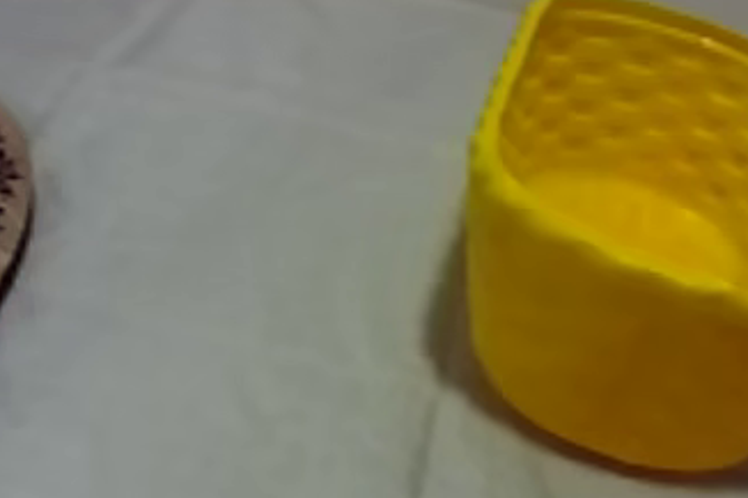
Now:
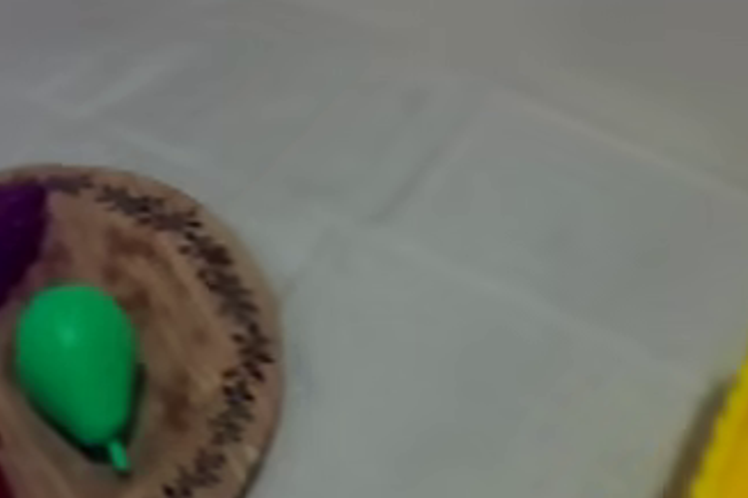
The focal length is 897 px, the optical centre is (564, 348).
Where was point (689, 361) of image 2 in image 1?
[459, 136]
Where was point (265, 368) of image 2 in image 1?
[13, 184]
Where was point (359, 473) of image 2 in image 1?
[121, 267]
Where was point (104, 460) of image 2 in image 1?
out of view
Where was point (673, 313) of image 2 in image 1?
[435, 101]
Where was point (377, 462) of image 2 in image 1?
[140, 254]
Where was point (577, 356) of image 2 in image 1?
[340, 142]
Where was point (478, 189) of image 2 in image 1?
[221, 27]
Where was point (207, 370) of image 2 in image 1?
out of view
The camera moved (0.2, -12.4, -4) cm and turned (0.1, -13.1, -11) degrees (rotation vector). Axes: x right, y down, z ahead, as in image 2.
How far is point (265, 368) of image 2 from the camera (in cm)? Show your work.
Match in image 1: (13, 184)
Lens distortion: too large to triangulate
Depth by eye ≈ 43.6 cm
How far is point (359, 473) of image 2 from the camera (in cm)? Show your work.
Match in image 1: (121, 267)
Lens distortion: too large to triangulate
Depth by eye ≈ 42.5 cm
